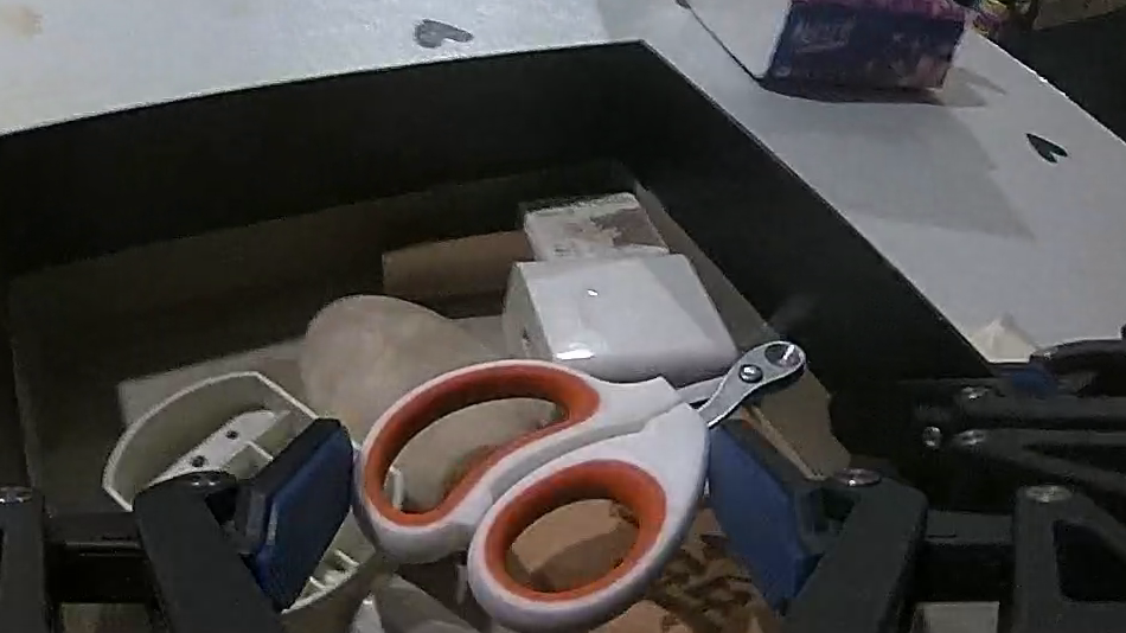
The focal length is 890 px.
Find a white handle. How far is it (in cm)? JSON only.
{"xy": [648, 472], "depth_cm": 13.5}
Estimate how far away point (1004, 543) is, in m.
0.08
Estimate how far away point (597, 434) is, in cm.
14.3
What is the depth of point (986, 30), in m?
1.48
